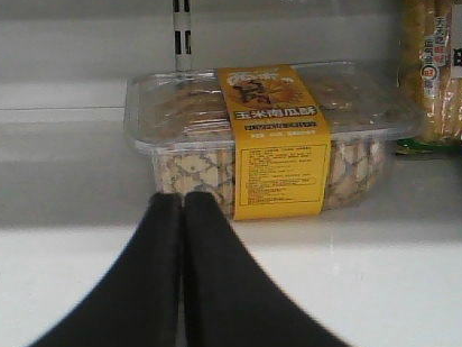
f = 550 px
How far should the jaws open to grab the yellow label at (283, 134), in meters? 0.071
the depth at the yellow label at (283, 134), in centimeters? 41.8
